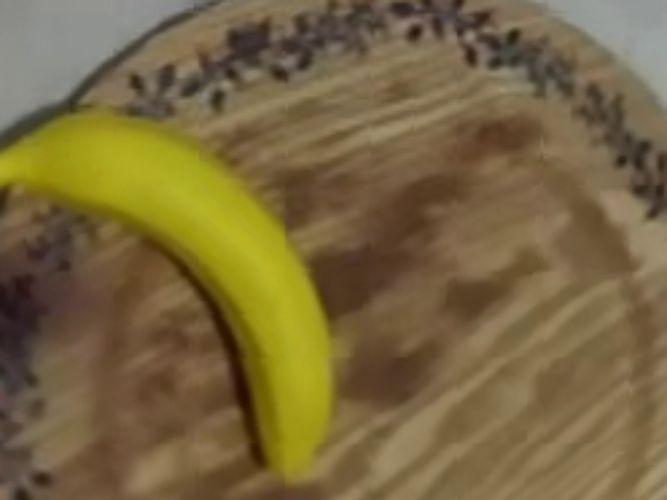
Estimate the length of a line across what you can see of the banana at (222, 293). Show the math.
True size ≈ 13.1 cm
Edges: (36, 128), (331, 390)
Apparent size = √((331 − 36)² + (390 − 128)²) = 395 px
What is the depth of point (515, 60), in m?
0.371
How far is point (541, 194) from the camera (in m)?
0.385
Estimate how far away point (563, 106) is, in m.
0.379
